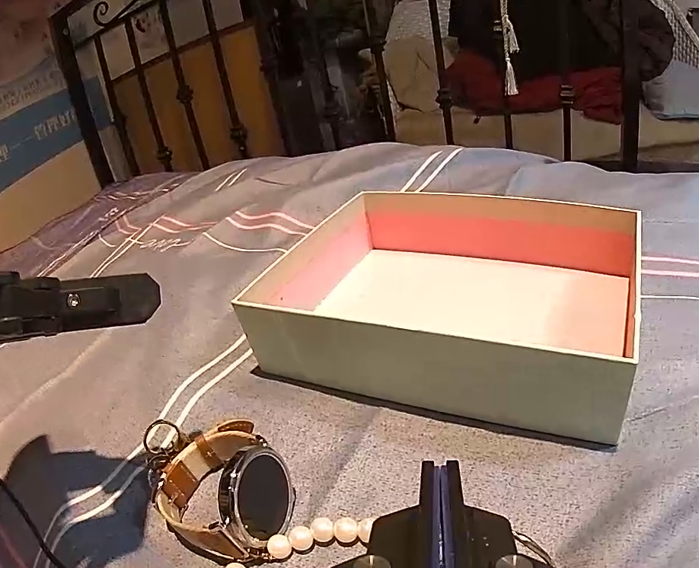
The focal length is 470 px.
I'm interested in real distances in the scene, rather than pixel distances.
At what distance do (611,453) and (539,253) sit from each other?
0.16m

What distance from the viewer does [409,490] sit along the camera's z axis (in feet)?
0.57

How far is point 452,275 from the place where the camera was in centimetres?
31.4

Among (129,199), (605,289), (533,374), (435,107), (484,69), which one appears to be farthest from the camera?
(435,107)

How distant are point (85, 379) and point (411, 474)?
250 mm

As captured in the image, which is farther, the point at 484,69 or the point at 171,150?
the point at 484,69

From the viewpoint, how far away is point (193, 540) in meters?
0.16

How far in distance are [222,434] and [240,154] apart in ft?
2.97

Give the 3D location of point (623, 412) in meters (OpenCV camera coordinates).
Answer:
(0.107, 0.049, 0.157)

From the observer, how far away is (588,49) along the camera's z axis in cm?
123.2

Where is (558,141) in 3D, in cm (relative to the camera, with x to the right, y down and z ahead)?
(57.4, -42.7, 120.5)

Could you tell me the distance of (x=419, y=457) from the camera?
18.8 centimetres

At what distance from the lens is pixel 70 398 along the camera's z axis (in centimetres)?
28.4

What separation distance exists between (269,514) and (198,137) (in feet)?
3.33

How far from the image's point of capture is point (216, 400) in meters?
0.25

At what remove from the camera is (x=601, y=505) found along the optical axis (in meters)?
0.14

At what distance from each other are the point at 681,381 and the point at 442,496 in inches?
6.49

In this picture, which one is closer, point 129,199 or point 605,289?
point 605,289

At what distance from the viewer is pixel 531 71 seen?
129.3 centimetres

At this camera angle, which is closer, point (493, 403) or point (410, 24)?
point (493, 403)

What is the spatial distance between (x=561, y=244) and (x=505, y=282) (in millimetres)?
46

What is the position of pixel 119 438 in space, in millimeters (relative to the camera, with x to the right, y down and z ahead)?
(-135, 81, 236)

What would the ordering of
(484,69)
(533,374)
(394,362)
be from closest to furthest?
1. (533,374)
2. (394,362)
3. (484,69)
